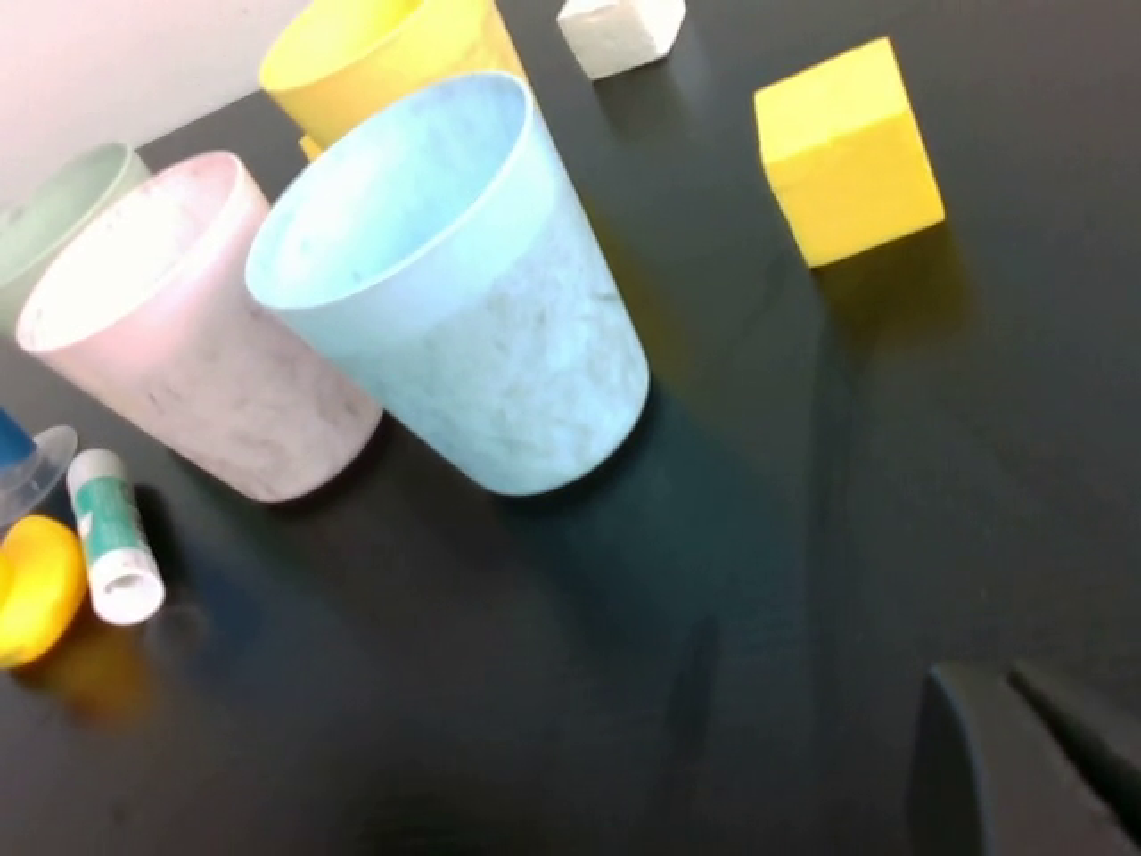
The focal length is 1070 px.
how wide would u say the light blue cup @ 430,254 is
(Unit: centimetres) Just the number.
6.2
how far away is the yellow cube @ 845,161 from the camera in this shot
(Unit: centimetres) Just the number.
23.6
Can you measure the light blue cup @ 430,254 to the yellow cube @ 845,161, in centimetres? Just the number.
9.7
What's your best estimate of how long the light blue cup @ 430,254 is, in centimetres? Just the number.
9.4
